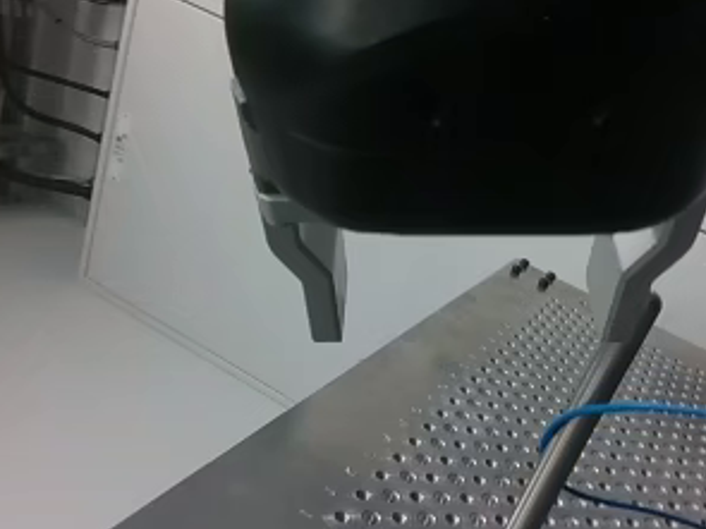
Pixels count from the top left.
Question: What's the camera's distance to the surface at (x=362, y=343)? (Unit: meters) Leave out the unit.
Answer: 1.412

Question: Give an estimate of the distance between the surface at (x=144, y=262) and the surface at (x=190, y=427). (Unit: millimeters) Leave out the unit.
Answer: 424

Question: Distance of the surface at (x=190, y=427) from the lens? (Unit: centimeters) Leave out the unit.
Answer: 139.7

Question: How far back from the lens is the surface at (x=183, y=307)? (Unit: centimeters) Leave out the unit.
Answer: 161.5

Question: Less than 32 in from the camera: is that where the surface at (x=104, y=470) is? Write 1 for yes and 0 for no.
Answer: 0

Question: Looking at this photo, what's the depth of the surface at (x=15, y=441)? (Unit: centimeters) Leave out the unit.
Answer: 124.7

